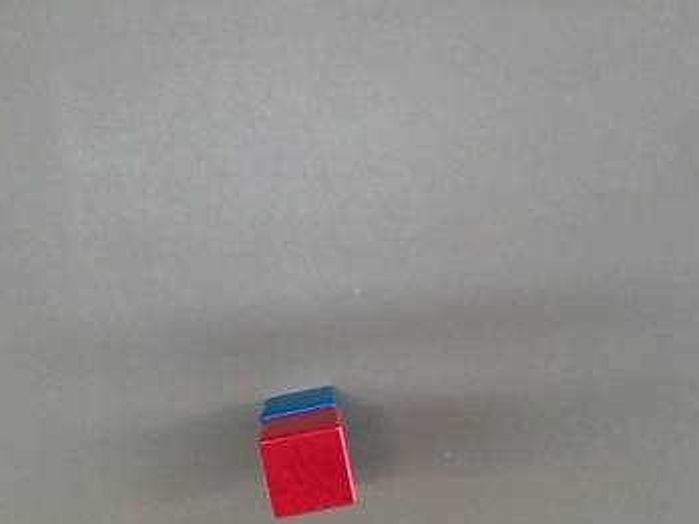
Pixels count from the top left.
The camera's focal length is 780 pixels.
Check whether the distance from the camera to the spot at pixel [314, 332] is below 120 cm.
Yes.
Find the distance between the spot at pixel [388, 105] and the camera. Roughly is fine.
53 cm.
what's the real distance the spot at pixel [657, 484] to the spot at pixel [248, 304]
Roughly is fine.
32 cm.
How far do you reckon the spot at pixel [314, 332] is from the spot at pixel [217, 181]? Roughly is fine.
12 cm.
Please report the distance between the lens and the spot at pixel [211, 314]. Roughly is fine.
54 cm.
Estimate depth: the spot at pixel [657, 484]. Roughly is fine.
55 cm.
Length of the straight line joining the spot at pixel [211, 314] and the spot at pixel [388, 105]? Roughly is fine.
19 cm.
